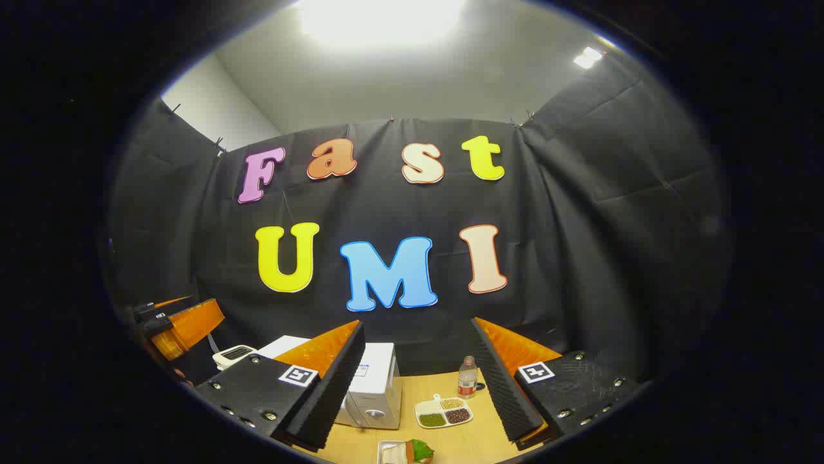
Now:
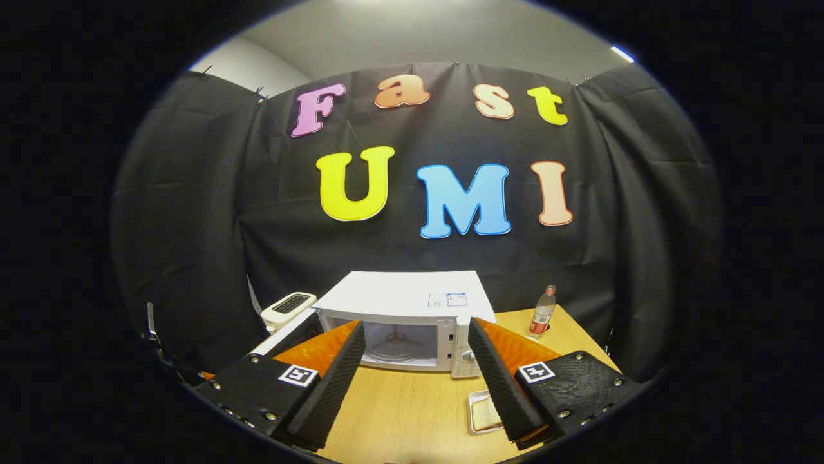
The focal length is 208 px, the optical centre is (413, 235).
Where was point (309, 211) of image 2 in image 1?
[252, 278]
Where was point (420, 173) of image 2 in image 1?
[343, 250]
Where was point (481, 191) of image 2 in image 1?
[404, 266]
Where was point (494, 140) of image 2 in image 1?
[419, 208]
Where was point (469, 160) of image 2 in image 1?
[393, 233]
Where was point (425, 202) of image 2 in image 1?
[349, 278]
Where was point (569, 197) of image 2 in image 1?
[503, 260]
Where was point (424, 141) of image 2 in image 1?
[350, 214]
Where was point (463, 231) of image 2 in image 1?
[388, 304]
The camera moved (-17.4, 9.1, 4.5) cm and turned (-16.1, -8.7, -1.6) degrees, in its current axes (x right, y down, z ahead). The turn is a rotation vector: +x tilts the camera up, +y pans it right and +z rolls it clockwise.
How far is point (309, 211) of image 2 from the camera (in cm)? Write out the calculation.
Same point in image 1: (252, 278)
Lens distortion: too large to triangulate
Depth ≈ 75.6 cm
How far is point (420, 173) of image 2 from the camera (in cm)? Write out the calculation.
Same point in image 1: (343, 250)
Lens distortion: too large to triangulate
Depth ≈ 73.5 cm
